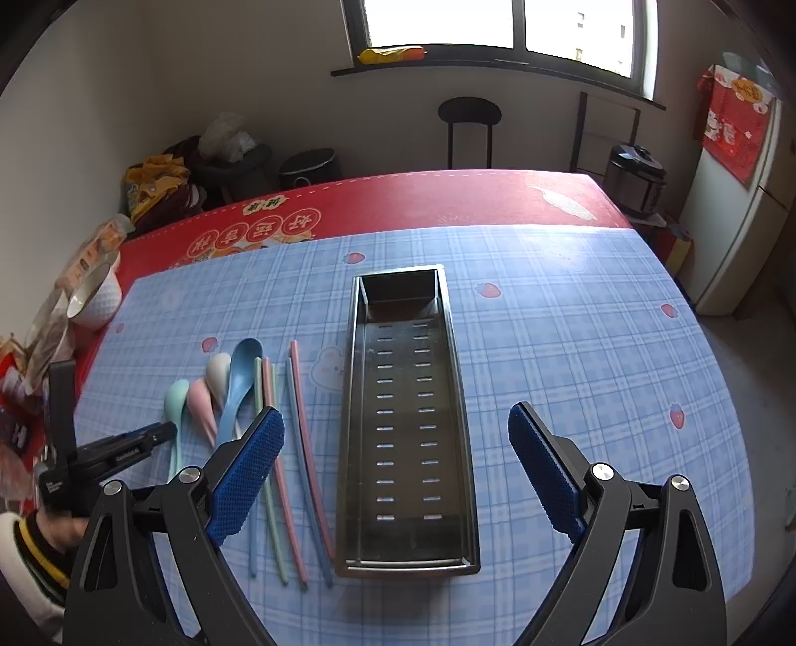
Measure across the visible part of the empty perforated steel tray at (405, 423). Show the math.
Real size: about 9.4 cm
Opposite edges: (342, 421), (467, 420)
Apparent size = sqrt((467 - 342)^2 + (421 - 420)^2) = 125 px
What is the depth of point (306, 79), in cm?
85.8
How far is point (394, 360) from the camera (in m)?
0.30
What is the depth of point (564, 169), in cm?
113.8
